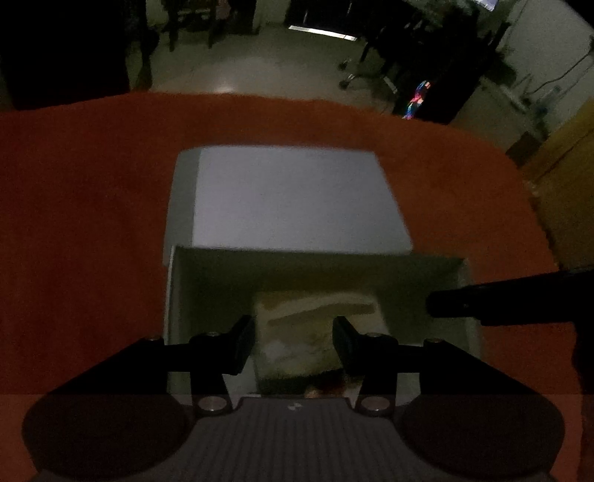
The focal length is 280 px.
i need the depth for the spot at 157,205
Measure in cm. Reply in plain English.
40.3 centimetres from the camera.

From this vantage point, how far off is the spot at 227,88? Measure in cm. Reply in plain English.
It's about 133.7 centimetres away.

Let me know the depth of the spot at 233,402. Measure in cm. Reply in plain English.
It's roughly 6.2 centimetres from the lens.

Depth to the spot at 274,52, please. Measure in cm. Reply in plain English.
The depth is 166.9 centimetres.

